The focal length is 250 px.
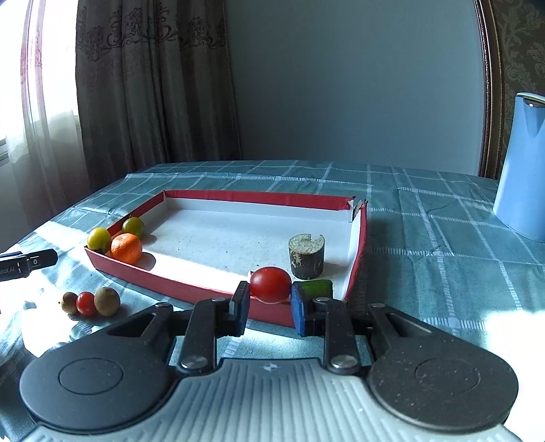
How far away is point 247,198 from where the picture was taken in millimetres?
368

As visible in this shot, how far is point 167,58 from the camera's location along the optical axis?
2.787 feet

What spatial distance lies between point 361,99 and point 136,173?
900 millimetres

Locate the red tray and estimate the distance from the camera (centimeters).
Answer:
[190,289], 20.5 centimeters

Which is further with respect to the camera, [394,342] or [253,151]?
[253,151]

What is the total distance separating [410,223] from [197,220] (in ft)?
1.005

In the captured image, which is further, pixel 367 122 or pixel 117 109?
pixel 367 122

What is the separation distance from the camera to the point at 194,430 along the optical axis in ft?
0.116

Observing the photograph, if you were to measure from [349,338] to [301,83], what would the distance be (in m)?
1.201

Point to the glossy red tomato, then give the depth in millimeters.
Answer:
(270, 284), 137 millimeters

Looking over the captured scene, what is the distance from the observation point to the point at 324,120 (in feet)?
3.508

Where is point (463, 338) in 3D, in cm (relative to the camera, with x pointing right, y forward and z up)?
(15.8, 14.8, -9.1)

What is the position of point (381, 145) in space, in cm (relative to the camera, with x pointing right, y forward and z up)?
(47.5, 97.2, 34.6)

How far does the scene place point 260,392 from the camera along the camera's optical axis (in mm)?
48

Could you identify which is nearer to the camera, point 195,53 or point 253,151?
point 195,53

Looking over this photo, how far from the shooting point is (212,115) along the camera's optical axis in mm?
1187

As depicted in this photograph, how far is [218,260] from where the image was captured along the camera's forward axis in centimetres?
28.1

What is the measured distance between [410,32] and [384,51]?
0.489ft

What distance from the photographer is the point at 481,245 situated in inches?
9.83
